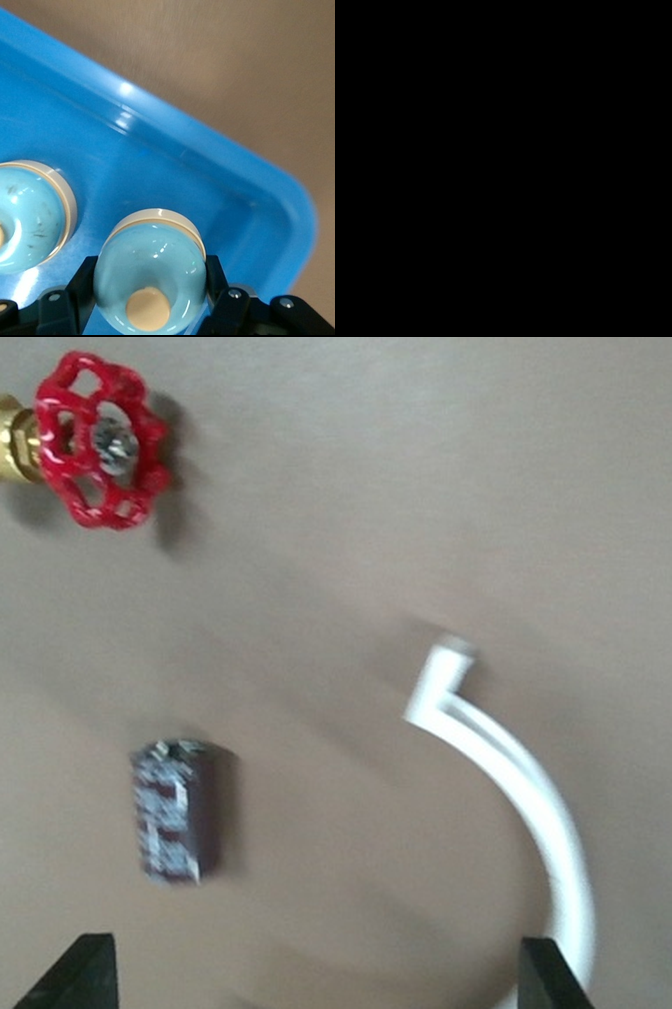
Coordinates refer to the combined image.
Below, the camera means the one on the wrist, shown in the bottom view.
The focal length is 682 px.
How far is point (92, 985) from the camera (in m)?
0.137
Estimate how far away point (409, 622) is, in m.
0.223
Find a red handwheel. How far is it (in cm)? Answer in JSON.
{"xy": [58, 448], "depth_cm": 18.6}
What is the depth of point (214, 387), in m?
0.218
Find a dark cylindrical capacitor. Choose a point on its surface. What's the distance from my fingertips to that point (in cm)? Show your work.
Where the fingertips would meet: at (317, 973), depth ≈ 16.4 cm
Dark cylindrical capacitor: at (175, 811), depth ≈ 23.2 cm
Ahead = object depth − fingertip depth = 23.2 − 16.4 = 6.8 cm
Right of the fingertips ≈ -5.3 cm
Down from the fingertips ≈ -3.0 cm
Distance = √(ahead² + right² + down²) = √(6.8² + (-5.3)² + (-3.0)²) = 9.1 cm
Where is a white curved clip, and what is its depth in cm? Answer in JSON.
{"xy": [541, 832], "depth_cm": 20.8}
